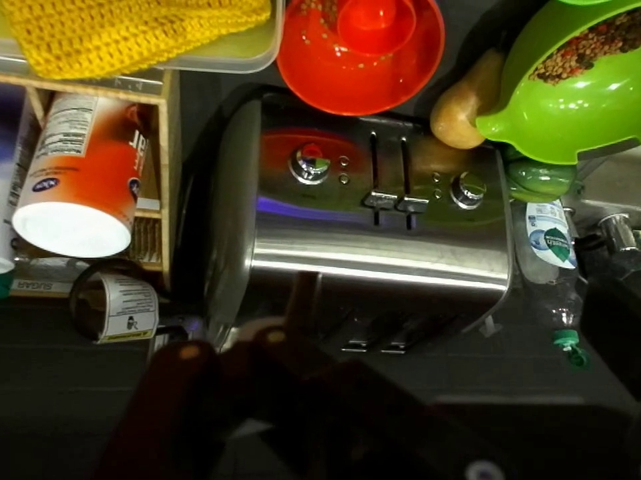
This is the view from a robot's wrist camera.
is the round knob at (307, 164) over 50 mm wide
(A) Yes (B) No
(B) No
